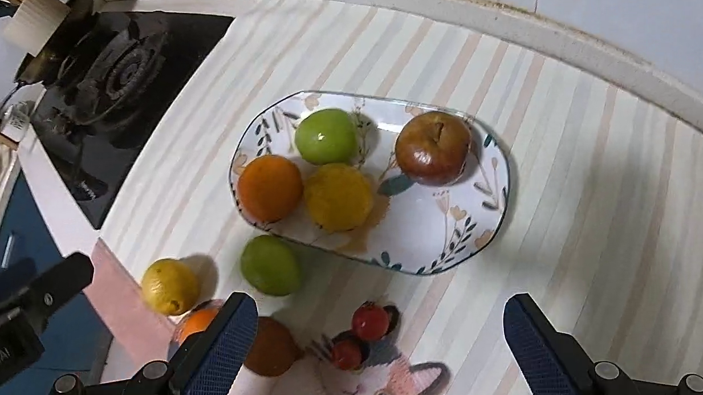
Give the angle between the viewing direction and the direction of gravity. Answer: approximately 25 deg
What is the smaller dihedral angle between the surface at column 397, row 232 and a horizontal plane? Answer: approximately 9 deg
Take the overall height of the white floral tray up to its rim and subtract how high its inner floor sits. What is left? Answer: approximately 21 millimetres
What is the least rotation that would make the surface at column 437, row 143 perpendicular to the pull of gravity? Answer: approximately 9 deg
